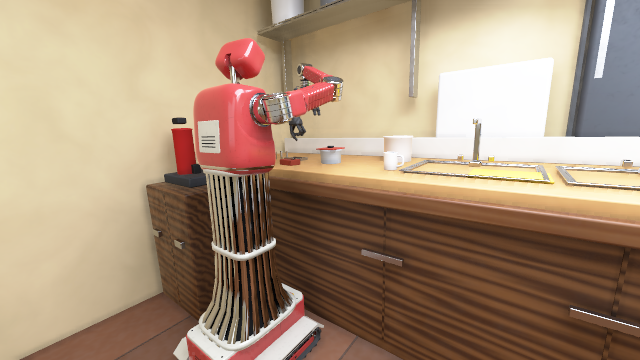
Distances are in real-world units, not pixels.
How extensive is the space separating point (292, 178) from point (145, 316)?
127.3 cm

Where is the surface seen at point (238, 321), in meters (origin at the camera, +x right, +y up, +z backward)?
(-0.344, -0.597, -1.095)

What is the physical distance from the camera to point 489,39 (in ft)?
5.27

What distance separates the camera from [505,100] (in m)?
1.48

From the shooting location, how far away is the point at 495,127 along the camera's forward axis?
5.035 ft

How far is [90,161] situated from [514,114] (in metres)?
2.42

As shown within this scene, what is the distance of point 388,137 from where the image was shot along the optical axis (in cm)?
162.2

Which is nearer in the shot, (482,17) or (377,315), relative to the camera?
(377,315)

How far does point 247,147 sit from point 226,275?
0.58 m

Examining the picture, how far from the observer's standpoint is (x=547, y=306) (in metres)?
0.88

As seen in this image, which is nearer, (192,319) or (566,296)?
(566,296)

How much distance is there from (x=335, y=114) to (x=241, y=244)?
1.63 meters

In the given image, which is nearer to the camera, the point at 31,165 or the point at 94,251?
the point at 31,165

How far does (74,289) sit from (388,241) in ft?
5.80

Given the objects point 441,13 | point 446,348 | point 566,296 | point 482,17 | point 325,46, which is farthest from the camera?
point 325,46

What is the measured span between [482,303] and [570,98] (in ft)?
4.19

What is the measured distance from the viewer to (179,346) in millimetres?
1243

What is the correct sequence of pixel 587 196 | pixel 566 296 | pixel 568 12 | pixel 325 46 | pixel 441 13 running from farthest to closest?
pixel 325 46 > pixel 441 13 > pixel 568 12 > pixel 566 296 > pixel 587 196

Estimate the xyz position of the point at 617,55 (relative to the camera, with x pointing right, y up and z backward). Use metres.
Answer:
(1.382, 0.578, -1.207)

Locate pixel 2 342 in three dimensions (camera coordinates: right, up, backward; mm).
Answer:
(-1564, -801, -1280)

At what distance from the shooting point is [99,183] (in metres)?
1.52

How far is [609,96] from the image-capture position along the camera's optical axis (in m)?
1.24

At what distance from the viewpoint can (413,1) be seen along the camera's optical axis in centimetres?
168.2
